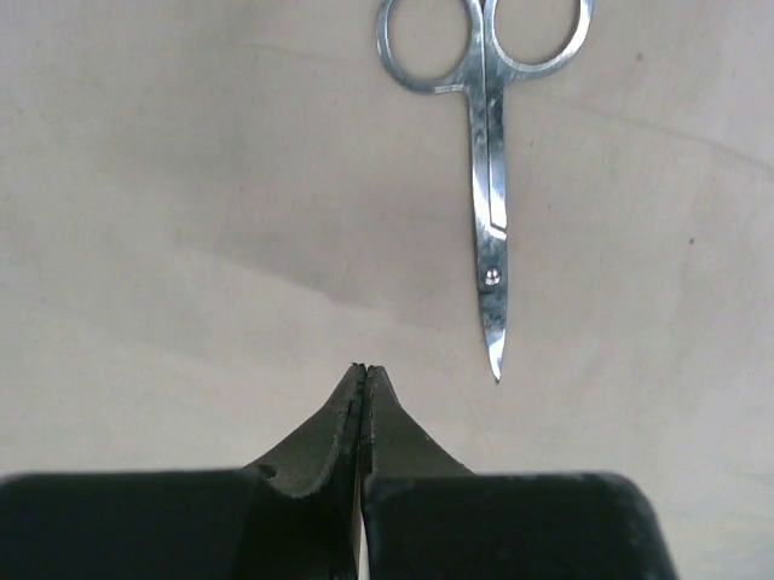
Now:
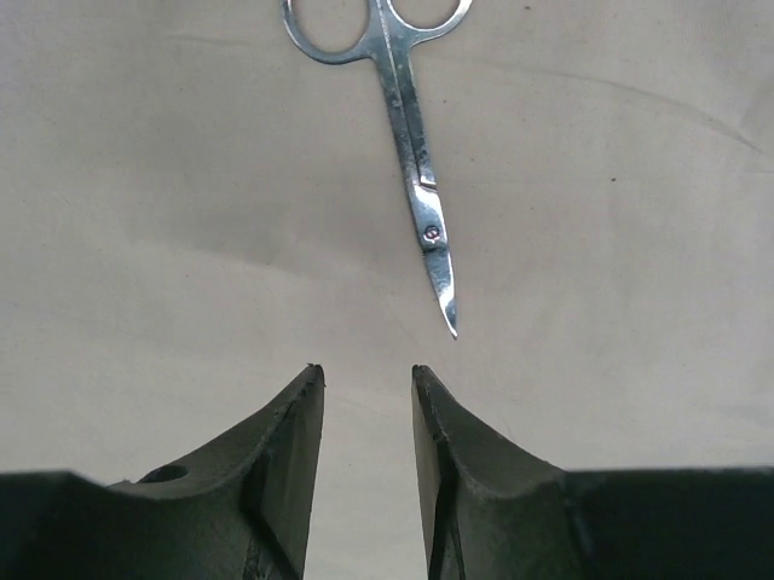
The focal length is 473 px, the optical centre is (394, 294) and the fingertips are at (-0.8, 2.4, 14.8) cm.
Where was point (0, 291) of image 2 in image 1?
[29, 286]
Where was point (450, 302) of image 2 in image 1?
[498, 346]
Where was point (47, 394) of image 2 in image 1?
[63, 392]
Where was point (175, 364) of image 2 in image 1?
[201, 374]
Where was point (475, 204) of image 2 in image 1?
[543, 252]
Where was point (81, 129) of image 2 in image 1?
[139, 131]
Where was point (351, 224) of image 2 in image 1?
[409, 257]
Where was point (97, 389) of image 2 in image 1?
[115, 392]
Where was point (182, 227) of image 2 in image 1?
[229, 241]
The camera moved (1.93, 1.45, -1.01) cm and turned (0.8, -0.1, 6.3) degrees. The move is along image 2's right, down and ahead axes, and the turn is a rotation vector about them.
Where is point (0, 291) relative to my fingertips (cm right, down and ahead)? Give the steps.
Same point in image 1: (29, 286)
Lens distortion: small
With the camera's turn undone = (29, 286) rotated by (-0.8, 0.1, -6.3) degrees = (32, 333)
Shift in y = 333 − 291 = 42 px
Pixels from centre = 333 − 294 = 39 px
Depth = (focal length × move down − pixels from centre × move ahead) ÷ shift = (473 × 1.45 − 39 × (-1.01)) ÷ 42 = (685.85 − (-39.39)) ÷ 42 = 725.24 ÷ 42 = 17.3 cm
Right of the camera ≈ -14.6 cm
Down from the camera ≈ -0.1 cm
Offset = (right, down, depth) − fingertips = (-14.6, -0.1, 17.3) − (-0.8, 2.4, 14.8) = (-13.8, -2.5, 2.5) cm
Would the fingertips close on that exact spot? no
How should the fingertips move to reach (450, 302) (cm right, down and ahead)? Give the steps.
Same point in image 1: (498, 346)
Lens distortion: small
With the camera's turn undone = (498, 346) rotated by (-0.8, 0.1, -6.3) degrees = (504, 341)
Shift in x = 504 − 450 = 54 px
Pixels from centre = 504 − 394 = 110 px
Depth = (focal length × move right − pixels from centre × move ahead) ÷ shift = (473 × 1.93 − 110 × (-1.01)) ÷ 54 = (912.89 − (-111.1)) ÷ 54 = 1023.99 ÷ 54 = 19.0 cm
Right of the camera = (x − centre x) × depth ÷ focal length = (450 − 394) × 19.0 ÷ 473 = 2.2 cm
Down from the camera = (y − centre y) × depth ÷ focal length = (302 − 294) × 19.0 ÷ 473 = 0.3 cm
Offset = (right, down, depth) − fingertips = (2.2, 0.3, 19.0) − (-0.8, 2.4, 14.8) = (3.0, -2.1, 4.2) cm
Would the fingertips close on that exact spot? no
